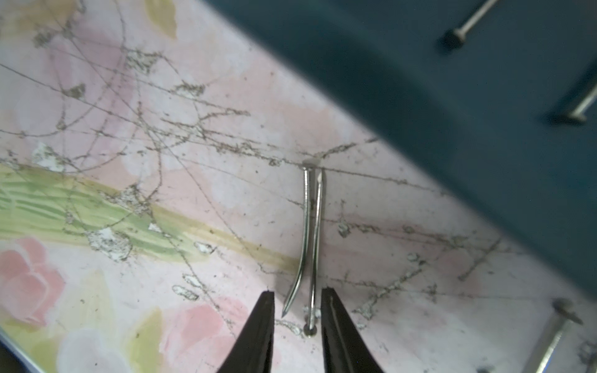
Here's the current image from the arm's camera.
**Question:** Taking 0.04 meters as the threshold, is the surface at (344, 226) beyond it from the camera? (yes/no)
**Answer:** Yes

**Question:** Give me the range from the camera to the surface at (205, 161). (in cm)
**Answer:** Estimated at 9.6 centimeters.

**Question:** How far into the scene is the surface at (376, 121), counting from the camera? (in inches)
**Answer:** That's 3.2 inches.

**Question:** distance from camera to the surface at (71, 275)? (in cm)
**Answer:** I'd estimate 12.5 centimeters.

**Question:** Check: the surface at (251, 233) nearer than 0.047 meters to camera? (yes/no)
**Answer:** No

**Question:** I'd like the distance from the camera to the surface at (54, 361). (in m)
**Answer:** It's roughly 0.145 meters from the lens.

